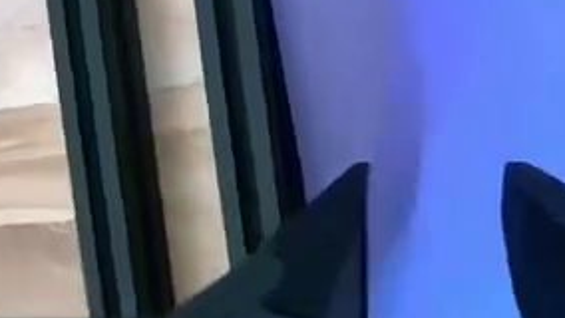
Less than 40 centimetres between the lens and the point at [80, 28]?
Yes.

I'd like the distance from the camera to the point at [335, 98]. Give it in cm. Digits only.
20.2

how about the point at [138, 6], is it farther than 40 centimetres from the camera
No.

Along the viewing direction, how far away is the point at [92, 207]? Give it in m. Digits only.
0.234

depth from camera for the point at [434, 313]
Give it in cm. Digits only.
19.8

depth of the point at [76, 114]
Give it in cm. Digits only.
22.9

